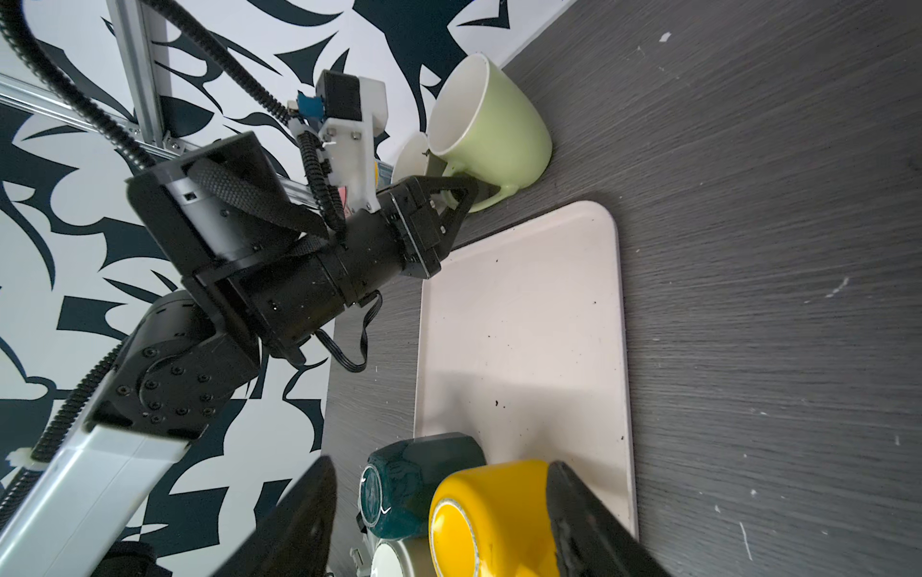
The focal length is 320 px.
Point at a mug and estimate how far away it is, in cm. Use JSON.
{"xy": [488, 131], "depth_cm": 26.9}
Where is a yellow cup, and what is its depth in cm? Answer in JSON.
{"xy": [491, 537], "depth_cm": 20.1}
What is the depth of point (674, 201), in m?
0.234
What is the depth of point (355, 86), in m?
0.237
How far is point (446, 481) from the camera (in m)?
0.243
